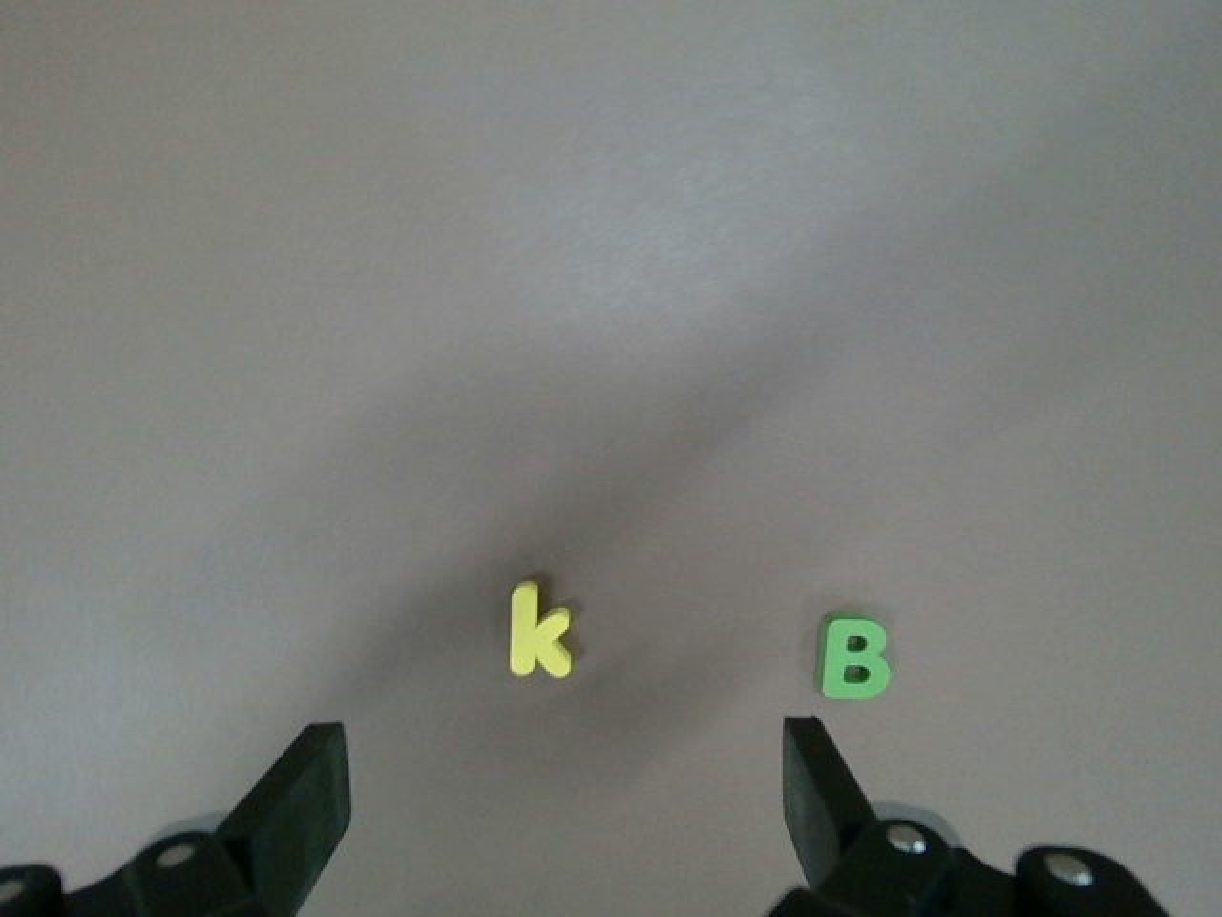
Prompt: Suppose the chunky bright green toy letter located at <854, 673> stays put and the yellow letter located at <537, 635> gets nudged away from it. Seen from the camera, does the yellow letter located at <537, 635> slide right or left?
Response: Left.

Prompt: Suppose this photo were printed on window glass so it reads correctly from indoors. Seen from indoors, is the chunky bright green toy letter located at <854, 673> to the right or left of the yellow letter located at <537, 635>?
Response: Right.

